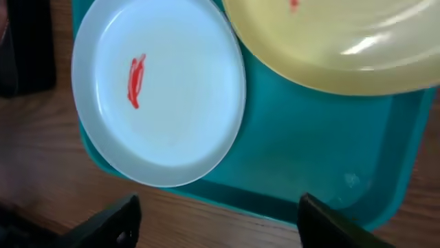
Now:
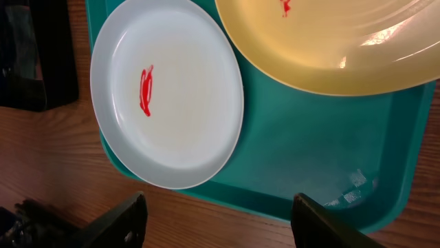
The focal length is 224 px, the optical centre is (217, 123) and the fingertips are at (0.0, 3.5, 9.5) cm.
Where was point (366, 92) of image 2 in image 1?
[368, 91]
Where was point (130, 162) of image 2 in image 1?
[114, 158]
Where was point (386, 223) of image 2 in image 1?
[379, 223]
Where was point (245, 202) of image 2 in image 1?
[236, 202]
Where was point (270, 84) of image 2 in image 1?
[272, 79]
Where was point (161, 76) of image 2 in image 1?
[154, 66]
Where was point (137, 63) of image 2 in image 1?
[127, 51]
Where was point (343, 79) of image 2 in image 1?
[345, 77]
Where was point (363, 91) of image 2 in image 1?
[366, 90]
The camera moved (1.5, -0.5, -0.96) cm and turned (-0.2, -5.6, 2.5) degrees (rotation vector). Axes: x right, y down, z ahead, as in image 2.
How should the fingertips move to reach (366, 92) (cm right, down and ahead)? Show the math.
In image 1: (368, 91)
Lens distortion: small
With the camera's turn undone = (368, 91) rotated by (0.2, 5.6, -2.5) degrees = (401, 80)
Disparity in x = 401 − 366 = 35 px
Pixels from centre = 401 − 217 = 184 px
Depth = (focal length × move right − pixels from centre × move ahead) ÷ disparity = (224 × 1.5 − 184 × (-0.96)) ÷ 35 = (336 − (-176.64)) ÷ 35 = 512.64 ÷ 35 = 14.6 cm
Right of the camera = (x − centre x) × depth ÷ focal length = (366 − 217) × 14.6 ÷ 224 = 9.7 cm
Down from the camera = (y − centre y) × depth ÷ focal length = (92 − 123) × 14.6 ÷ 224 = -2.0 cm
From the fingertips = (right, down, depth) − fingertips = (9.7, -2.0, 14.6) − (0.0, 3.5, 9.5) = (9.7, -5.5, 5.1) cm
Between the fingers? no
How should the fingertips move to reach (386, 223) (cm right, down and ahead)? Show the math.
In image 1: (379, 223)
Lens distortion: small
With the camera's turn undone = (379, 223) rotated by (0.2, 5.6, -2.5) degrees = (419, 222)
Disparity in x = 419 − 386 = 33 px
Pixels from centre = 419 − 217 = 202 px
Depth = (focal length × move right − pixels from centre × move ahead) ÷ disparity = (224 × 1.5 − 202 × (-0.96)) ÷ 33 = (336 − (-193.92)) ÷ 33 = 529.92 ÷ 33 = 16.1 cm
Right of the camera ≈ 12.3 cm
Down from the camera ≈ 7.3 cm
From the fingertips = (right, down, depth) − fingertips = (12.3, 7.3, 16.1) − (0.0, 3.5, 9.5) = (12.3, 3.8, 6.6) cm
Between the fingers? no
